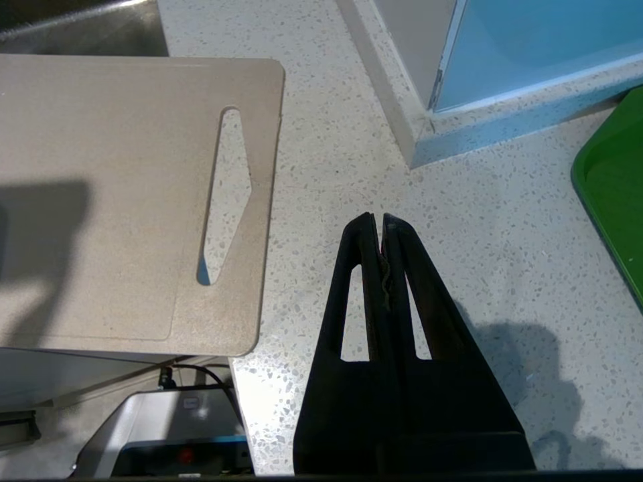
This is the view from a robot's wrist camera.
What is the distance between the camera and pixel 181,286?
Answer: 32.6 cm
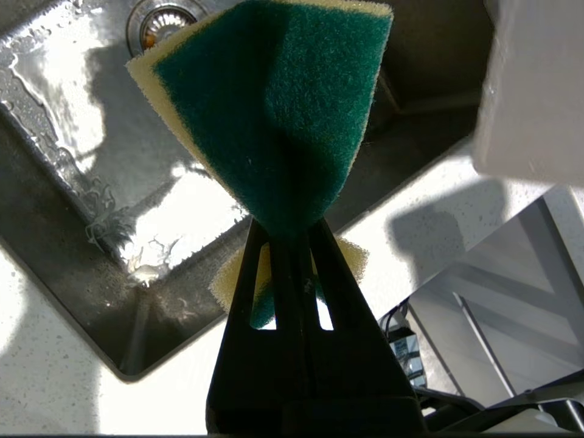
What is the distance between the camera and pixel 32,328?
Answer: 31.7 cm
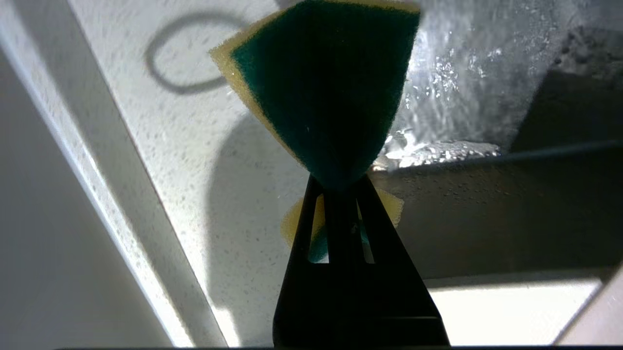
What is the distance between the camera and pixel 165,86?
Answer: 22.3 cm
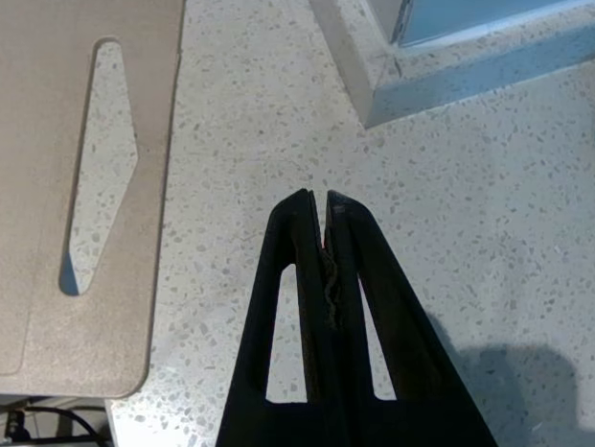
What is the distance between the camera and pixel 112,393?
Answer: 29.9 cm
